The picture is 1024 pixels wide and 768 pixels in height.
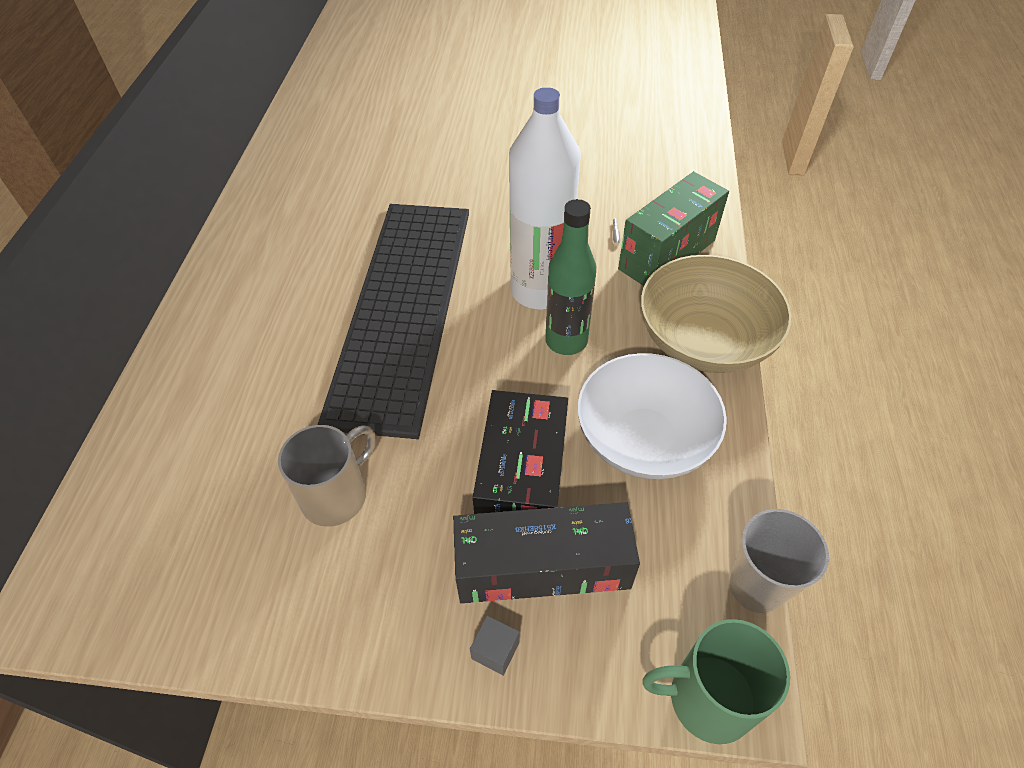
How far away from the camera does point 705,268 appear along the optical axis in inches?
40.02

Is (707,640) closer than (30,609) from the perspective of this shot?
Yes

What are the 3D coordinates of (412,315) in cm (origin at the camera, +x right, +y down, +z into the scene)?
(-14.0, -9.7, 100.6)

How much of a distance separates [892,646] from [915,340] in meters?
0.852

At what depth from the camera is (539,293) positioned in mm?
1008

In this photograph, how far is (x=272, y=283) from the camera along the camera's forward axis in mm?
1069

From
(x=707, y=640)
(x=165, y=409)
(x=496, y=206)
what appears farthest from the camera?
(x=496, y=206)

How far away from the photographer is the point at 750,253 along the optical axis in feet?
6.857

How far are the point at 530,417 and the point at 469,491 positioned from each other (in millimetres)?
118

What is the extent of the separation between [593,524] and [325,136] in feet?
2.979

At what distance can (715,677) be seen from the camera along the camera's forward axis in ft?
2.378

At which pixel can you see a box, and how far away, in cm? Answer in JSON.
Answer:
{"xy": [672, 226], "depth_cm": 99.5}

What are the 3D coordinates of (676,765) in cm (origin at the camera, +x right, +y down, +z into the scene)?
(29.9, 69.2, 129.4)

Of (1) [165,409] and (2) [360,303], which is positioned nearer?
(1) [165,409]

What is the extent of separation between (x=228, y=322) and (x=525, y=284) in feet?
1.409

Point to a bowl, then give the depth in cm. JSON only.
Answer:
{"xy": [651, 416], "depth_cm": 91.6}

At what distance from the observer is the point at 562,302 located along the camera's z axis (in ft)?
2.959

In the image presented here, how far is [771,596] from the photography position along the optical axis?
71.0 cm

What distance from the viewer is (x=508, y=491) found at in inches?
30.69
